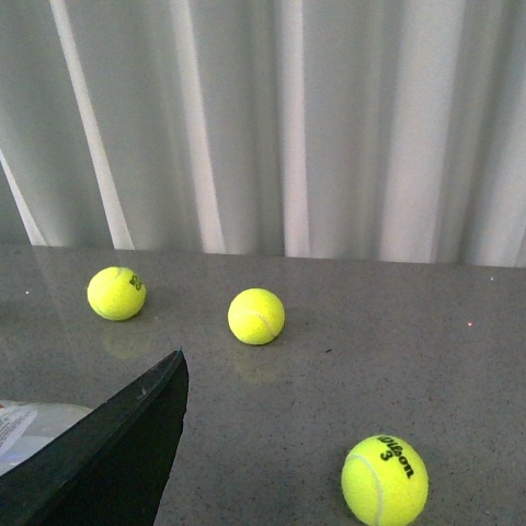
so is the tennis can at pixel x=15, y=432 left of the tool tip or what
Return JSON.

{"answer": true}

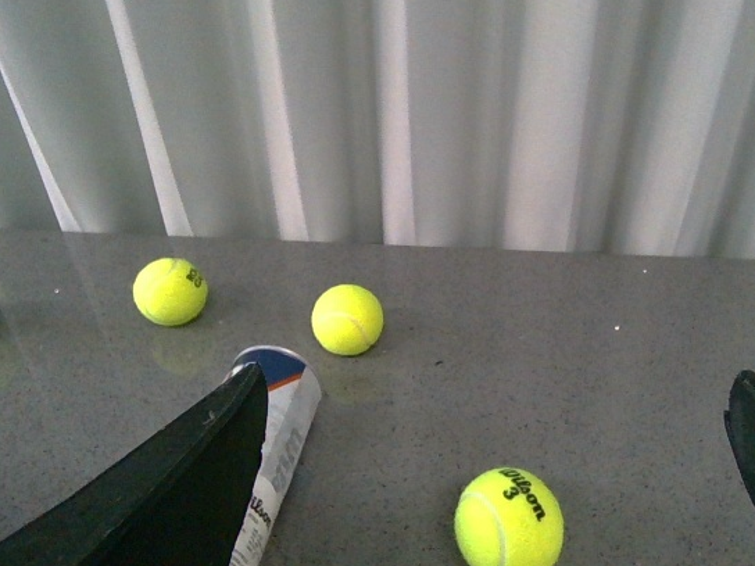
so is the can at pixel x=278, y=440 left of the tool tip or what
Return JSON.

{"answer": true}

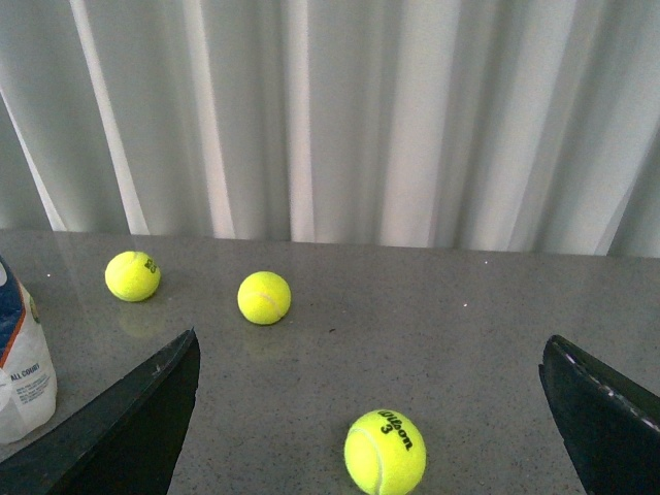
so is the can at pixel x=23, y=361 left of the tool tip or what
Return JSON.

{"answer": true}

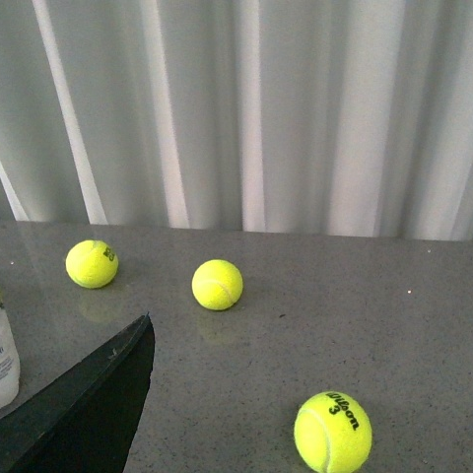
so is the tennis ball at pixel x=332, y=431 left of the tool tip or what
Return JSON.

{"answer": false}

